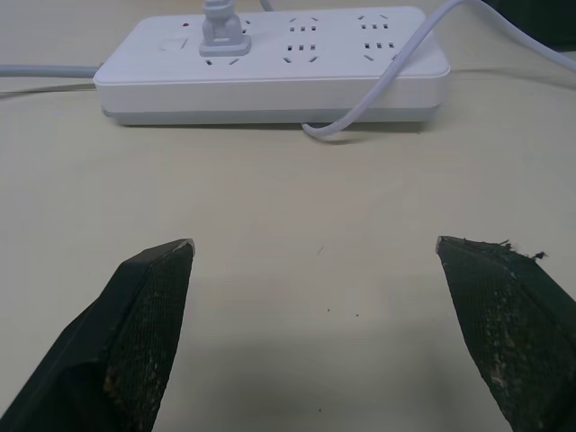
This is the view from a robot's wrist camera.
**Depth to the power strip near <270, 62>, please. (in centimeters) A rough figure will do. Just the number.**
19

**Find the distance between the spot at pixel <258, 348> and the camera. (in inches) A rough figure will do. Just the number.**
4

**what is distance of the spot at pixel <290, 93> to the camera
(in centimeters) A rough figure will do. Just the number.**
19

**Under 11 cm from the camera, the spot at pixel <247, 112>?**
no

